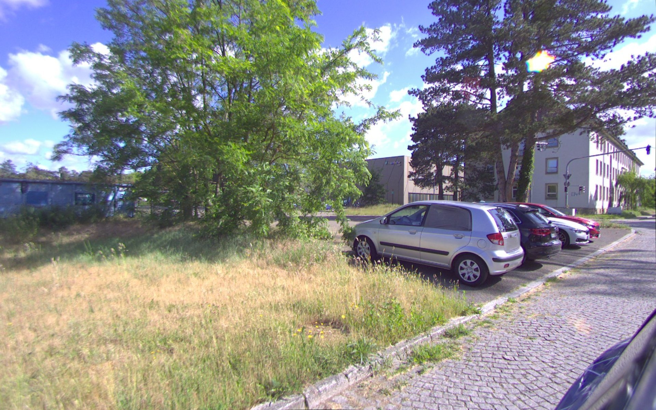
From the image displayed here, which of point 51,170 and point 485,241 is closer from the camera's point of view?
point 485,241

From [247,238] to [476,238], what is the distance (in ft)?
17.1

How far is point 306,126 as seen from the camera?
26.5 feet

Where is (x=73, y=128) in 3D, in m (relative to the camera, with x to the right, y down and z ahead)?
(-8.61, -2.41, 11.69)

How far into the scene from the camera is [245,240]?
840 centimetres

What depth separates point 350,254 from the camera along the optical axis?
8.50 meters

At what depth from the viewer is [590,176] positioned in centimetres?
4396

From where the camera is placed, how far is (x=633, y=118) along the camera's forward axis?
17802 millimetres

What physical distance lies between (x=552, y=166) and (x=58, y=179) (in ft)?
178

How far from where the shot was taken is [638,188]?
55.1 meters

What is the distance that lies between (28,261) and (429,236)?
7.85m

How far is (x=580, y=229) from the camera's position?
11.6 metres

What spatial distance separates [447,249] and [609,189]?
204 ft

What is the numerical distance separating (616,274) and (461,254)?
373 cm

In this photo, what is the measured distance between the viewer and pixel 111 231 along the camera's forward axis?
9907 millimetres

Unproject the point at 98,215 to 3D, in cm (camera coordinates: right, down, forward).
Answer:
(-805, 51, 1212)

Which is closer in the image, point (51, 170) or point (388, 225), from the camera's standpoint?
point (388, 225)

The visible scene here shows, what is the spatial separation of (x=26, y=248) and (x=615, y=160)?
241ft

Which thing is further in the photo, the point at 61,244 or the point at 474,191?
the point at 474,191

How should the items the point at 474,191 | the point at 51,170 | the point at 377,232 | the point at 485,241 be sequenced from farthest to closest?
the point at 474,191
the point at 51,170
the point at 377,232
the point at 485,241

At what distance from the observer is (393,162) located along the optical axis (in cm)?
6666

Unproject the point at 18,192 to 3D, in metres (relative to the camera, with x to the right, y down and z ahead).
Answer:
(-11.28, -0.32, 12.56)

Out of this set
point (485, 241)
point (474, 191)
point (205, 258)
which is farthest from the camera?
point (474, 191)
